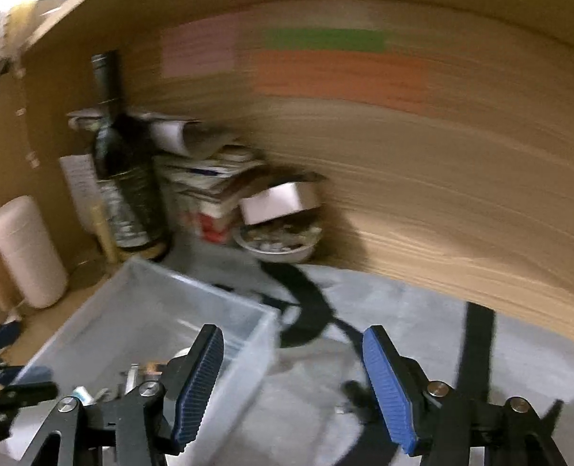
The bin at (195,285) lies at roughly 23.7 cm from the camera.
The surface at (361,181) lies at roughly 35.7 cm from the camera.
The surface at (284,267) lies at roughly 34.5 cm from the camera.
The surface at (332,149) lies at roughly 35.4 cm from the camera.
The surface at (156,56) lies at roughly 38.8 cm from the camera.
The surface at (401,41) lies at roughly 24.8 cm from the camera.
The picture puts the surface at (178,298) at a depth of 26.3 cm.
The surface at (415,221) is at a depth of 34.5 cm.
